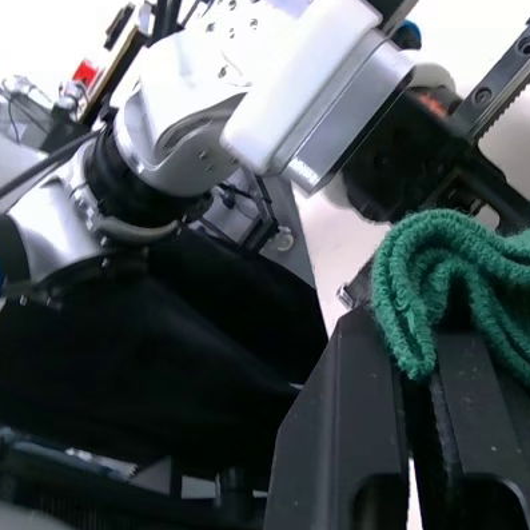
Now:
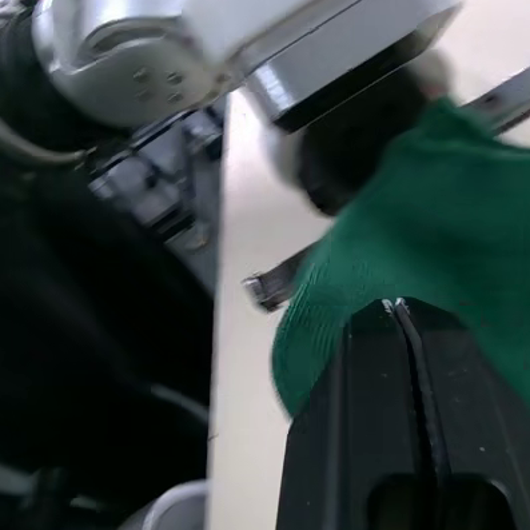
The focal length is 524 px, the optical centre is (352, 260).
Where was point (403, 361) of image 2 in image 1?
on the gripper
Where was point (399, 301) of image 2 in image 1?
on the gripper
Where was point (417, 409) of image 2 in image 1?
on the gripper
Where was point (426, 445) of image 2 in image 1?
on the gripper
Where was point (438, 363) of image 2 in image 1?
on the gripper
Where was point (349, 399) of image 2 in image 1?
on the gripper
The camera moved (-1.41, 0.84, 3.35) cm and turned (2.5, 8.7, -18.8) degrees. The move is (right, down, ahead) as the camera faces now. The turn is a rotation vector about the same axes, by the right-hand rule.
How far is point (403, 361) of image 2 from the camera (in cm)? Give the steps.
Match in image 1: it moves with the camera, so can't triangulate
Estimated depth ≈ 7.1 cm
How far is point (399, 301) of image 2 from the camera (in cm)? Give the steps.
Match in image 1: it moves with the camera, so can't triangulate
Estimated depth ≈ 9.1 cm
